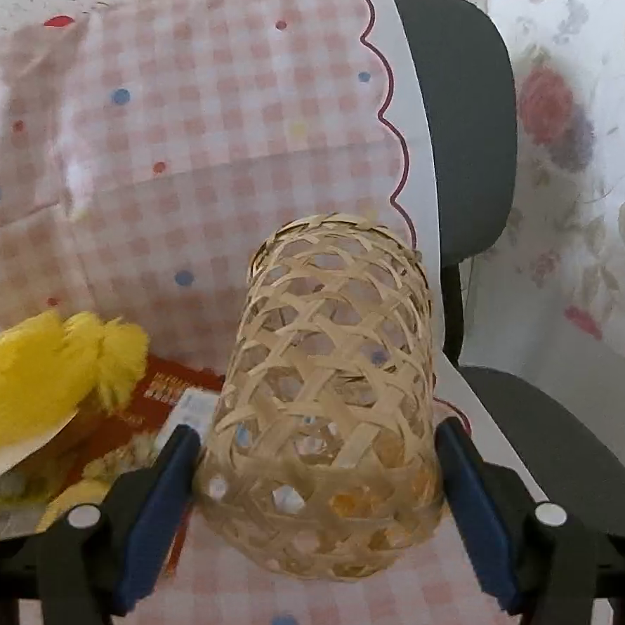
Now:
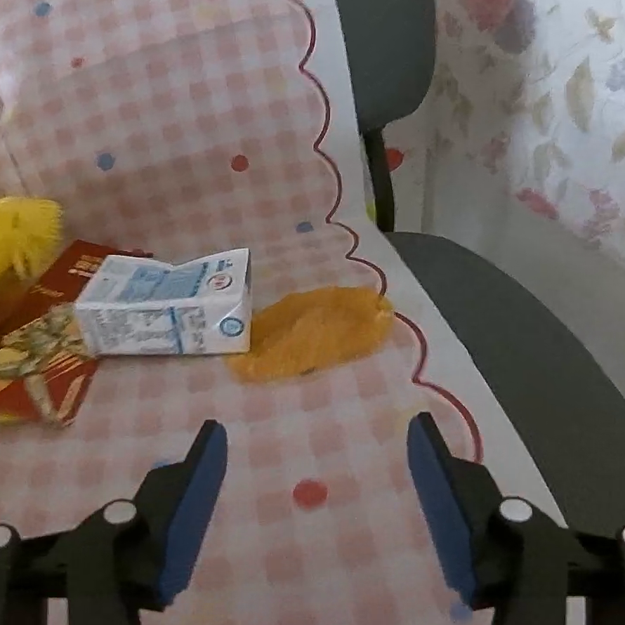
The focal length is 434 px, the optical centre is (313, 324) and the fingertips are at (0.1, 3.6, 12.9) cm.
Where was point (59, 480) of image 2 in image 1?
out of view
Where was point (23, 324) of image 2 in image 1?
[104, 453]
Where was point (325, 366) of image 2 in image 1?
[427, 522]
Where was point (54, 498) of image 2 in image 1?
out of view
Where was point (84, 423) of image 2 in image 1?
[189, 574]
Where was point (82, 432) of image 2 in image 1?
[188, 583]
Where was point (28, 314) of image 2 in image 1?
[107, 440]
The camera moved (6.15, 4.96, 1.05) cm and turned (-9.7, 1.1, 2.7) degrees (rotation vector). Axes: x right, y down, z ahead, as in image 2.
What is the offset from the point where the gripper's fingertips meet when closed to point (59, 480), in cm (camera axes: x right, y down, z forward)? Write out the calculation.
In image 1: out of view, so can't triangulate
Depth by eye: about 18.6 cm
Right of the camera: about -13.2 cm
Down from the camera: about 8.1 cm
From the fingertips = (right, down, depth) - fingertips = (-13.2, 8.1, 18.6) - (0.1, 3.6, 12.9) = (-13.3, 4.5, 5.7) cm
If I closed now, would that point be between the fingertips? no
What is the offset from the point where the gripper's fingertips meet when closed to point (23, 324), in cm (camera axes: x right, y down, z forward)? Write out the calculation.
In image 1: (104, 453)
Lens distortion: too large to triangulate
Depth by eye: about 25.5 cm
Right of the camera: about -20.3 cm
Down from the camera: about 0.0 cm
From the fingertips = (right, down, depth) - fingertips = (-20.3, 0.0, 25.5) - (0.1, 3.6, 12.9) = (-20.4, -3.6, 12.6) cm
If I closed now, would that point be between the fingertips? no
